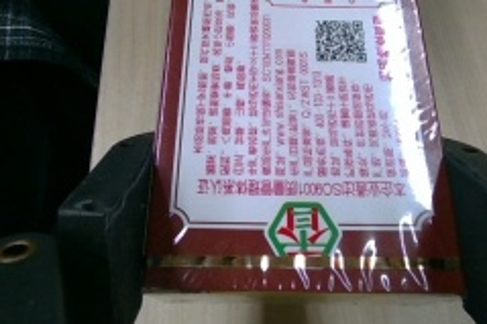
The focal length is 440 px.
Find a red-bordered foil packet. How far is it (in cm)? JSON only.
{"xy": [300, 206], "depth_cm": 7.3}
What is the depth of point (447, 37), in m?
0.197
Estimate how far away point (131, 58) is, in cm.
19.4
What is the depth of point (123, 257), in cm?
6.3
